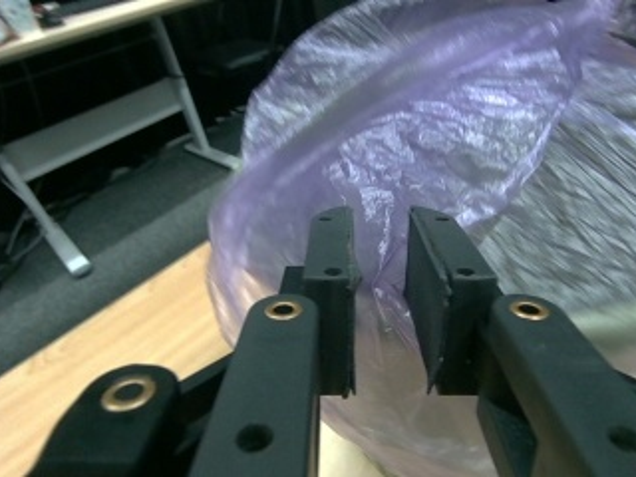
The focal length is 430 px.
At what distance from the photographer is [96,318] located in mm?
436

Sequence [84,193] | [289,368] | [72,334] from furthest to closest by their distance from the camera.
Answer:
[84,193], [72,334], [289,368]

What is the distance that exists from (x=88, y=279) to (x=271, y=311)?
1.673 m

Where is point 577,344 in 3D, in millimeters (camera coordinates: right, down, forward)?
(39, 16, 62)

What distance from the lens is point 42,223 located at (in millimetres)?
1710

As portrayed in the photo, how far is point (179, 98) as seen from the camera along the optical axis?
6.472 ft

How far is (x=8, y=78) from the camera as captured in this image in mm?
1630

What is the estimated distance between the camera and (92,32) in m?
1.322

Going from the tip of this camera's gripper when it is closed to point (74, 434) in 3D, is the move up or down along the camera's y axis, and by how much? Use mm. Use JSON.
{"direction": "down", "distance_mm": 16}

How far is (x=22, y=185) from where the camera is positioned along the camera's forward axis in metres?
1.625

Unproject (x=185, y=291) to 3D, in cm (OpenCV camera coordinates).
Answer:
(-13.2, 5.3, 44.5)

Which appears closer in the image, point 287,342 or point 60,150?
point 287,342

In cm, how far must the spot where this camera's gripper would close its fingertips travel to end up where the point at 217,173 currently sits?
194.8

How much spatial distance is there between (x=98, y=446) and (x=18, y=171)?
75.23 inches

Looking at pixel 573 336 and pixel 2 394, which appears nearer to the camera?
pixel 573 336

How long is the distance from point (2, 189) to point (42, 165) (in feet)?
0.530

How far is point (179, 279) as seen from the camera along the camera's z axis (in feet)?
1.514

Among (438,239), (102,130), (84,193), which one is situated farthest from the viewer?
(84,193)

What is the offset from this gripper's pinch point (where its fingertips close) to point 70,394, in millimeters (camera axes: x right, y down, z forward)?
(-222, 122, 258)

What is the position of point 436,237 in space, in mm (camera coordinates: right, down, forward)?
(26, 0, 93)

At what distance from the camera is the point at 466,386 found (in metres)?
0.084

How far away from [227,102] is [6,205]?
3.557 feet

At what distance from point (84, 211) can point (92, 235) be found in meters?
0.215

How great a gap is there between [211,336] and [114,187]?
1855mm

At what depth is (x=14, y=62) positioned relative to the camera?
162.8 centimetres

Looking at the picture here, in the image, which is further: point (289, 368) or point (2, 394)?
point (2, 394)

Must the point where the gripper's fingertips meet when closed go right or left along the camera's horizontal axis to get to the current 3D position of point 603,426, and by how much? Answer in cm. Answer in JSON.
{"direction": "right", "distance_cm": 1.7}
